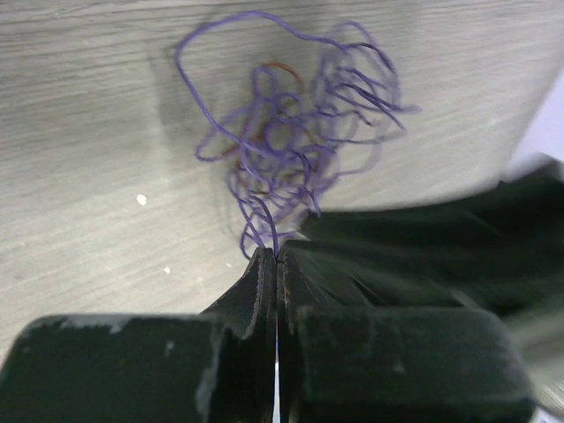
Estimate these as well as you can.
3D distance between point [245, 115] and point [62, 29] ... 9 centimeters
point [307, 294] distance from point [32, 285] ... 16 centimeters
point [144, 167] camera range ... 18 centimeters
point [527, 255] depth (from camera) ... 11 centimeters
